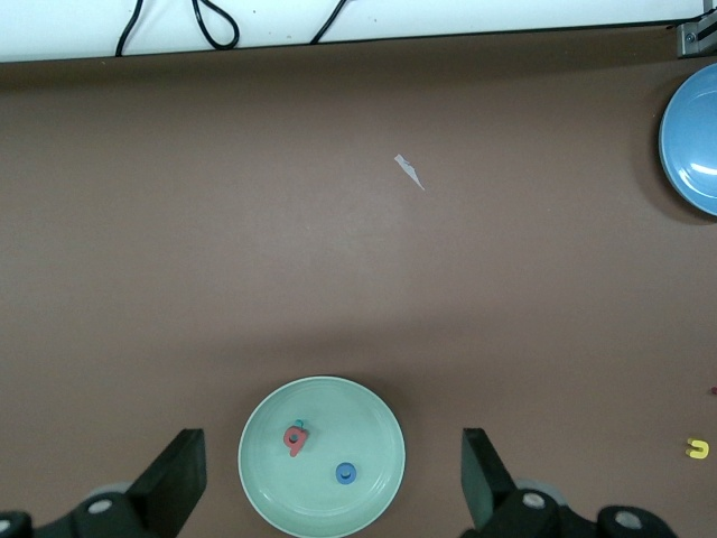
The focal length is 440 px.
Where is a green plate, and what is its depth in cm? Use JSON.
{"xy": [307, 495], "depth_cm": 53.6}
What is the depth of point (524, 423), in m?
0.553
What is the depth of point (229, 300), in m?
0.535
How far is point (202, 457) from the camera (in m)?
0.148
